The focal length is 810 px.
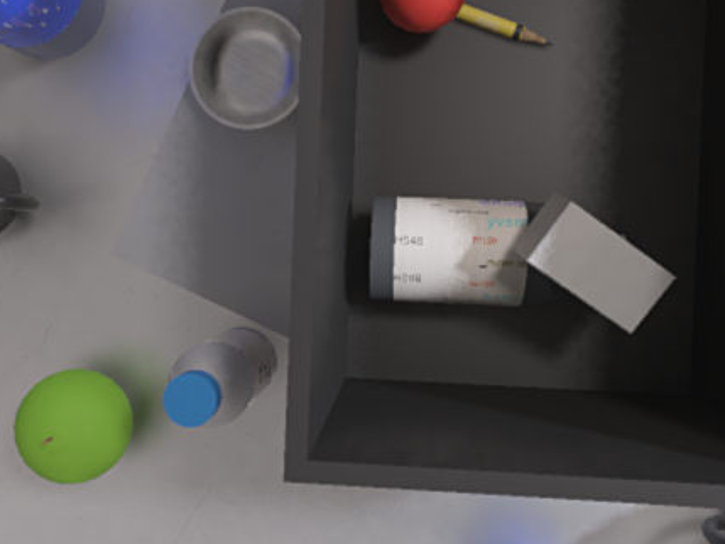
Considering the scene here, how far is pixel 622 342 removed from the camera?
0.567m

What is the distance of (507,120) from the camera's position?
565mm

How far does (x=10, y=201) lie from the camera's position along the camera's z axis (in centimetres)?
51.3

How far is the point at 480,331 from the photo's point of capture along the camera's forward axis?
57.2 centimetres

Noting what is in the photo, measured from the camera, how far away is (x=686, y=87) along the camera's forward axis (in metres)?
0.557

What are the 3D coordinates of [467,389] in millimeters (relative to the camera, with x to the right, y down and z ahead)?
(71, 79, 552)

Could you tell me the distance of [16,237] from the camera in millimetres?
592

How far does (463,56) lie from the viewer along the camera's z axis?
0.565 metres

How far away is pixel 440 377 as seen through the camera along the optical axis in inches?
22.65

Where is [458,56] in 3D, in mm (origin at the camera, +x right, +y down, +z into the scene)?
(68, -152, 565)

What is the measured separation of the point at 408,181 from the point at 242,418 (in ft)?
0.684
